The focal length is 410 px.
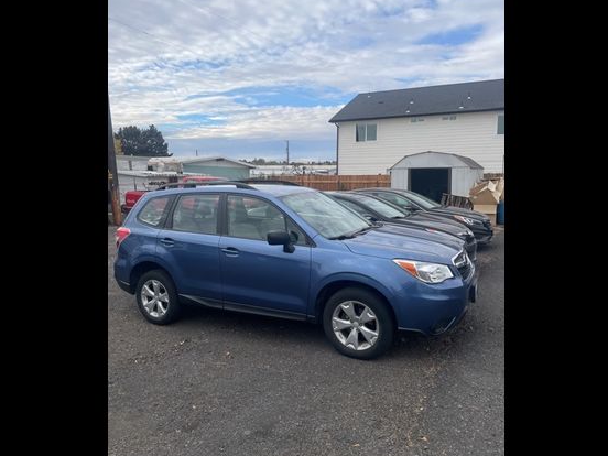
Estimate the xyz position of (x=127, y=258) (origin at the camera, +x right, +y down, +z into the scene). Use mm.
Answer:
(-2238, 383, 5245)

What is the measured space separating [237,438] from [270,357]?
130cm

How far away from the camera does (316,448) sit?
276 cm

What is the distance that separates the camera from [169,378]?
3828 millimetres

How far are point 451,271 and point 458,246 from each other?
3.15 feet

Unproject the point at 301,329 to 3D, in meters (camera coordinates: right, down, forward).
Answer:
(-0.03, 1.20, 4.89)

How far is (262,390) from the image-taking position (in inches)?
139

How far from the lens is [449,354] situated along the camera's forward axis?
13.8 ft

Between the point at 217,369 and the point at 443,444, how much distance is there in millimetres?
2102

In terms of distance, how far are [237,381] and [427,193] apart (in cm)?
1864

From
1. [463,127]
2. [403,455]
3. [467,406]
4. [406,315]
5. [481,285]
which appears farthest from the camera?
[463,127]

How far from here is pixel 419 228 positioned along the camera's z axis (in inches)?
265

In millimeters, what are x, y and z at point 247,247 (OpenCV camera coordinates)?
(-619, 210, 4514)

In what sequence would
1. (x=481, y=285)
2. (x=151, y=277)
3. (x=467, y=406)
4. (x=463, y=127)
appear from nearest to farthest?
(x=467, y=406)
(x=151, y=277)
(x=481, y=285)
(x=463, y=127)

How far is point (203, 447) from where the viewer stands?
2.82 metres

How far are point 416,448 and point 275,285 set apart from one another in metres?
2.10

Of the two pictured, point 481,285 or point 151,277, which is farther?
point 481,285

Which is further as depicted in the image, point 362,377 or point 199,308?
point 199,308

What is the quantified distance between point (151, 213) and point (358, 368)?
10.5 ft

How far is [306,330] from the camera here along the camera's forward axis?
16.0 feet

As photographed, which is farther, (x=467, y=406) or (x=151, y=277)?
(x=151, y=277)

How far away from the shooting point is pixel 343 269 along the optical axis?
13.3 feet

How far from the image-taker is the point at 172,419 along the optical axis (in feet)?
10.4
